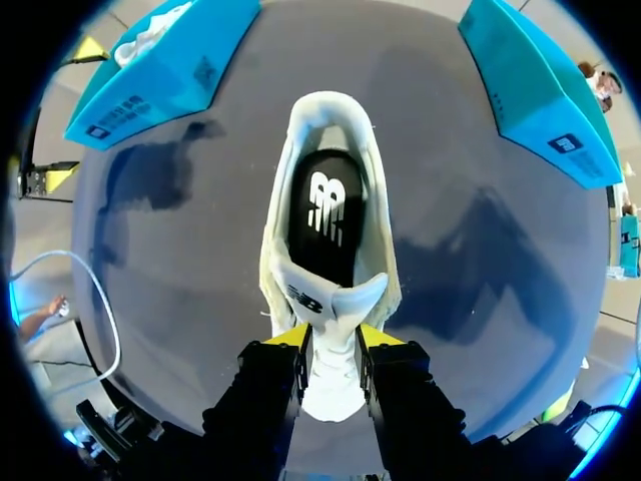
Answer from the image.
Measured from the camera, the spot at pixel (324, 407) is 0.15 meters away.
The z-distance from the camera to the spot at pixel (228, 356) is 0.22 meters.
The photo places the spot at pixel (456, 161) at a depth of 0.21 meters.
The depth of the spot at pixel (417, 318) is 0.21 meters.
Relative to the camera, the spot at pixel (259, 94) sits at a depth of 0.21 meters.
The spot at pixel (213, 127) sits 0.21 meters from the camera.
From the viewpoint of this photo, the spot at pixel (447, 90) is 0.20 meters away.
